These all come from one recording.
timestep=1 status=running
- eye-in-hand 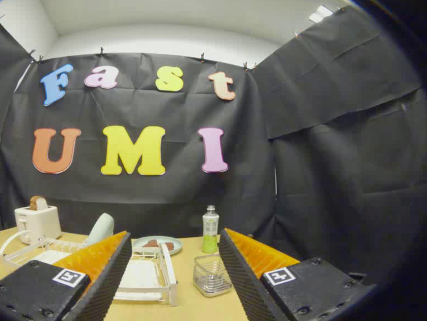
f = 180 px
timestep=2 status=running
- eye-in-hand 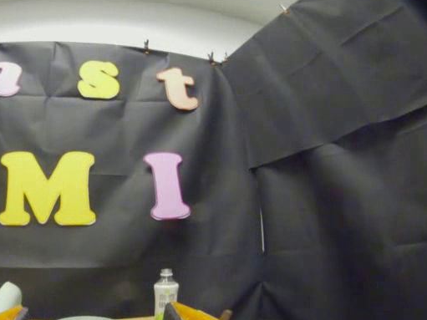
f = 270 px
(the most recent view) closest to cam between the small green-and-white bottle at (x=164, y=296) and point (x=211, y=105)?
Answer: The small green-and-white bottle at (x=164, y=296)
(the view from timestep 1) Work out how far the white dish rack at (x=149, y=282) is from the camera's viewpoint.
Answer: Roughly 33 cm
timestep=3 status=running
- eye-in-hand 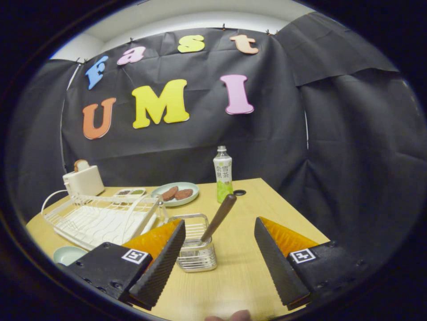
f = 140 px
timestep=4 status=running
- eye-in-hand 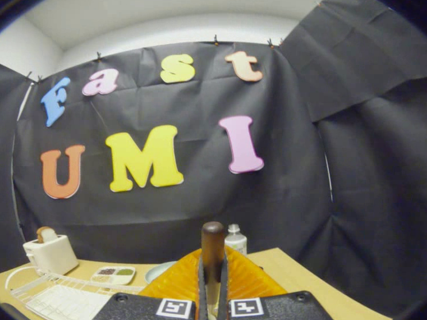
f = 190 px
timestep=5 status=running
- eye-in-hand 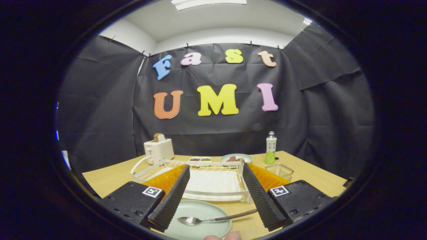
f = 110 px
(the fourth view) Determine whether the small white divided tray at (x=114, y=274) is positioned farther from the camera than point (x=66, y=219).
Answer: Nope
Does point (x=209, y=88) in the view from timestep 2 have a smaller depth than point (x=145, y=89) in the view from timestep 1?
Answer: Nope
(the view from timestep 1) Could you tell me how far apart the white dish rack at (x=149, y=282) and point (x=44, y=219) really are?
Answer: Roughly 48 cm
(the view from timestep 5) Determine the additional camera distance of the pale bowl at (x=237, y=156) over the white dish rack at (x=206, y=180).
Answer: Roughly 32 cm
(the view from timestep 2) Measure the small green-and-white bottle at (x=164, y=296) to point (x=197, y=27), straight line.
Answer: Roughly 184 cm
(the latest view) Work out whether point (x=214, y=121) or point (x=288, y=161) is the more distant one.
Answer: Point (x=214, y=121)
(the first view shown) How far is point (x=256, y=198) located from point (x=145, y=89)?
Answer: Roughly 106 cm
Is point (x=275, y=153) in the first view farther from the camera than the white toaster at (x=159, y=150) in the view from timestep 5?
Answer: Yep
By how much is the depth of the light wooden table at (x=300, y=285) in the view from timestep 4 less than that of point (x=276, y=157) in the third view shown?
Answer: 49 cm
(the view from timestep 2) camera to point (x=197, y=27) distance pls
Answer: Roughly 171 cm
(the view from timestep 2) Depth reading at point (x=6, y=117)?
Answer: Roughly 80 cm
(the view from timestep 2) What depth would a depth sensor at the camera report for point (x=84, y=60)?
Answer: Roughly 111 cm
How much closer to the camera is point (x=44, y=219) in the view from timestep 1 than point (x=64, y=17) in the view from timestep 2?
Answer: 83 cm
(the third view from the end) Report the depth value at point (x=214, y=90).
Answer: Roughly 74 cm
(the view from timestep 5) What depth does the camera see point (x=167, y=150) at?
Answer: Roughly 64 cm
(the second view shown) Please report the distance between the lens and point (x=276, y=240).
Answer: Roughly 109 cm
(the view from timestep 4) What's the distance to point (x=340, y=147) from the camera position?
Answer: Roughly 73 cm
